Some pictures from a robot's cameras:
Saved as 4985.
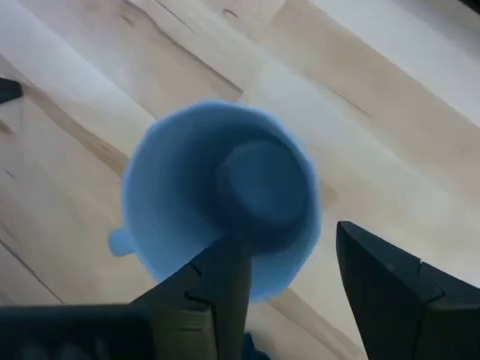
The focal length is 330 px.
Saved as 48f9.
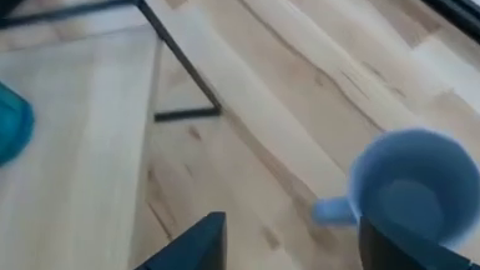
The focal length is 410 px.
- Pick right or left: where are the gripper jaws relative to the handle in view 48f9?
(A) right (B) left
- (B)
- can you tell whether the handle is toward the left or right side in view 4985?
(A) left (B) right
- (A)
